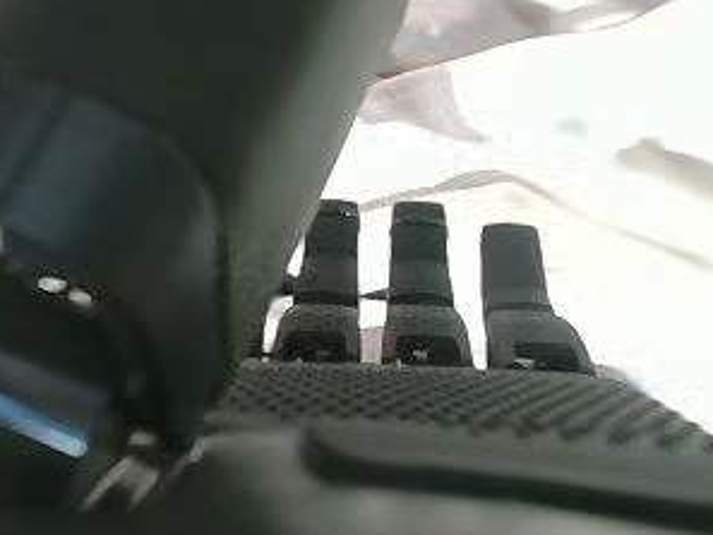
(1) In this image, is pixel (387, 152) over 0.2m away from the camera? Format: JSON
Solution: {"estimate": true}
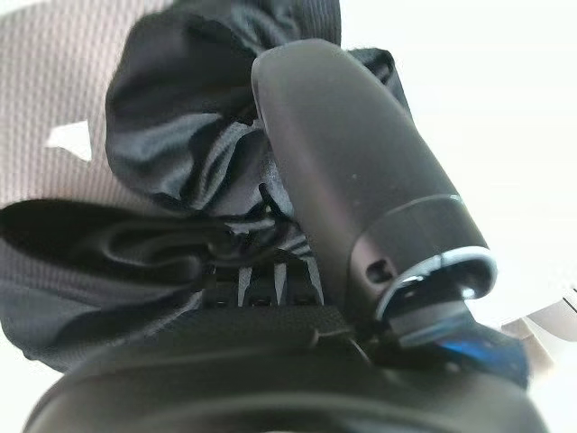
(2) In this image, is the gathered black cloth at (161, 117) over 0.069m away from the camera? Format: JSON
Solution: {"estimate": true}
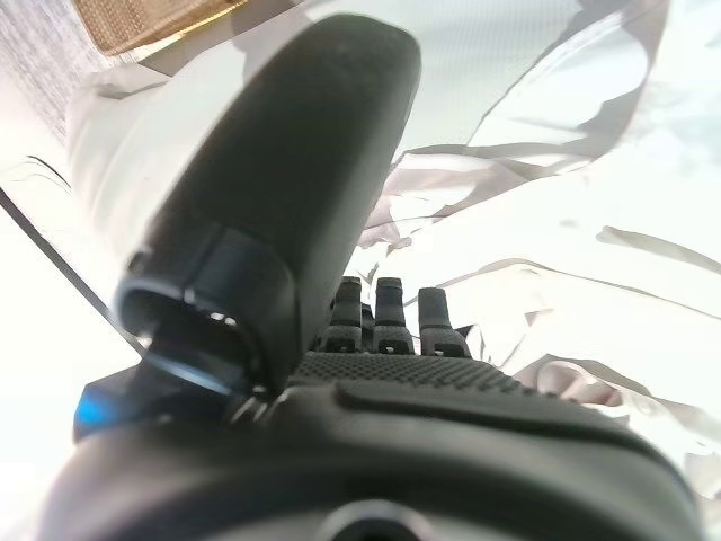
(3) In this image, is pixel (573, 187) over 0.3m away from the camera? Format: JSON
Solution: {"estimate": false}
